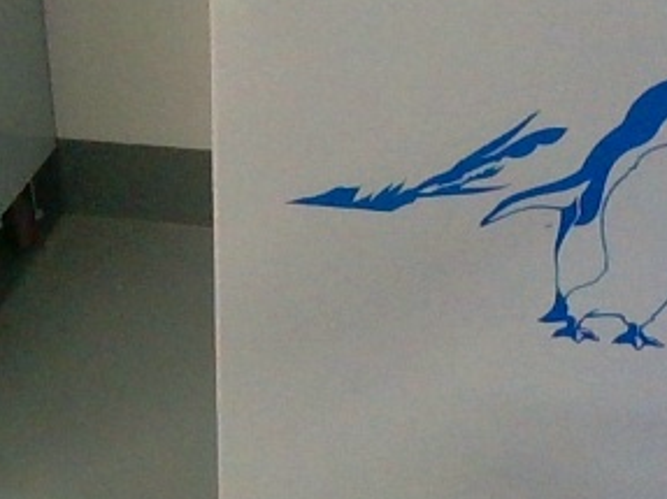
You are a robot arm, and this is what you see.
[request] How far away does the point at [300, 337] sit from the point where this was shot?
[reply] 44.8 centimeters
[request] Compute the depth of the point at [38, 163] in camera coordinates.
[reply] 107.3 centimeters
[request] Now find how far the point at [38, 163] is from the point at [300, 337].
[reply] 72.3 centimeters
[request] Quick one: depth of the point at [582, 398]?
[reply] 44.0 centimeters
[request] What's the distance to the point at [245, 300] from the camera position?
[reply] 44.2 centimeters
